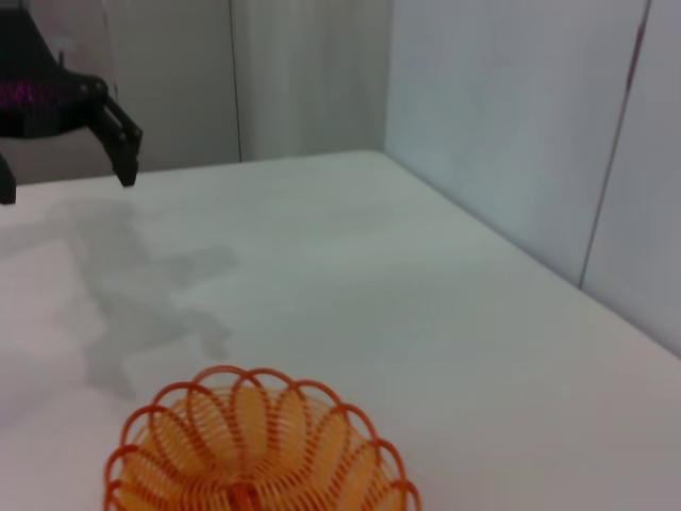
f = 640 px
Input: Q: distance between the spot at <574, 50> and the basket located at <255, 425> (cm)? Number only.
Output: 43.3
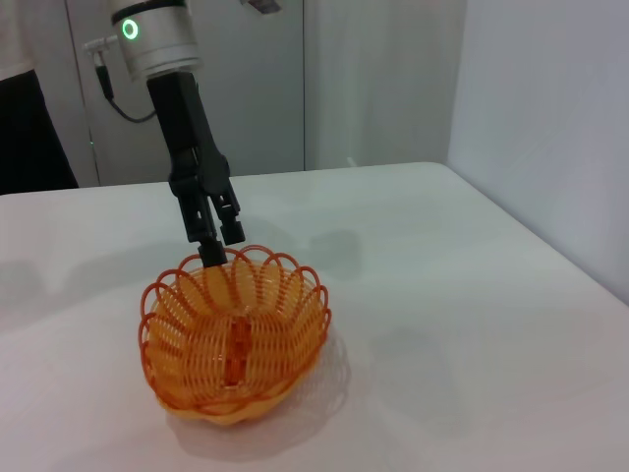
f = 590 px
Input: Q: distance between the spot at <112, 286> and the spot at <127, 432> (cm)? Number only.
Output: 19.2
